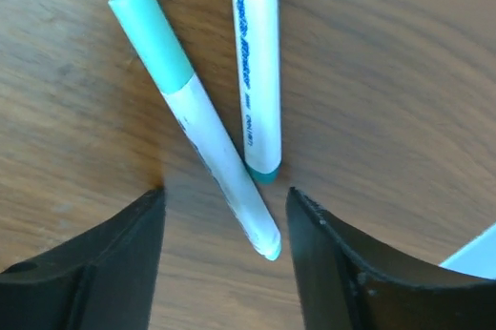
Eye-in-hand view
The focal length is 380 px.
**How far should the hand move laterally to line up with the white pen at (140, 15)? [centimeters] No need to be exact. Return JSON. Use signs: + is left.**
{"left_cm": 2}

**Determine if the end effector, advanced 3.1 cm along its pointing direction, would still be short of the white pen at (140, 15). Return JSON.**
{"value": false}

